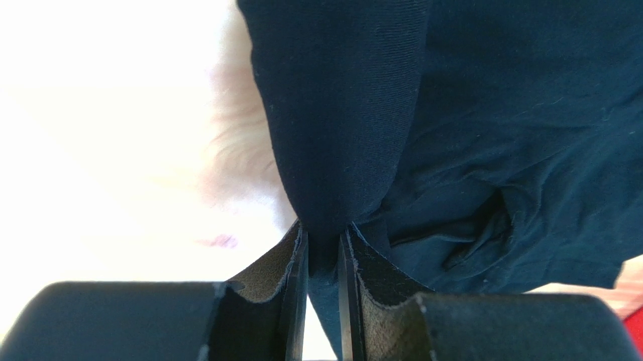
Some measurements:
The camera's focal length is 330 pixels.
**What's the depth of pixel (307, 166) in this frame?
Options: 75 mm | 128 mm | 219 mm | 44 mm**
128 mm

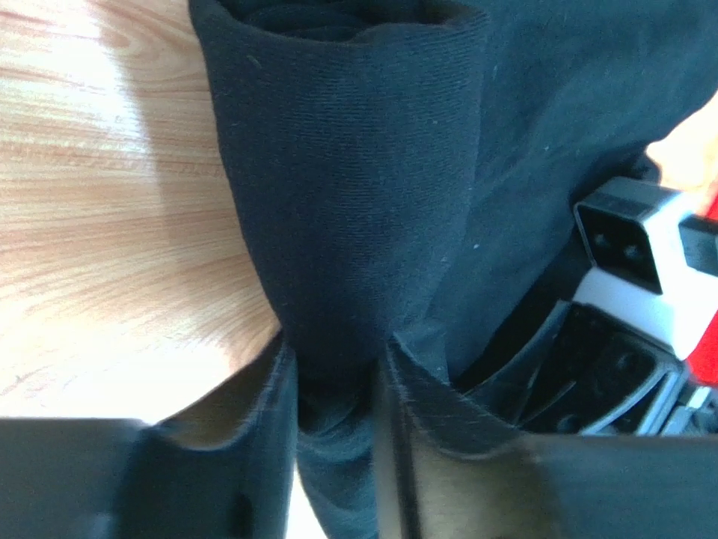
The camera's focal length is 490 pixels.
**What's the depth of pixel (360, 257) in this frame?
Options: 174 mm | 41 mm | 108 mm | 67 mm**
108 mm

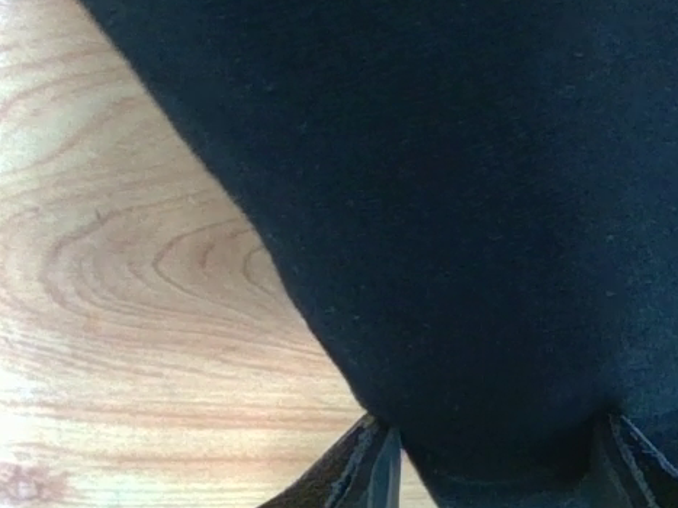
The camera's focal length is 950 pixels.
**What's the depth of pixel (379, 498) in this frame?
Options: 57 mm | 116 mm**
116 mm

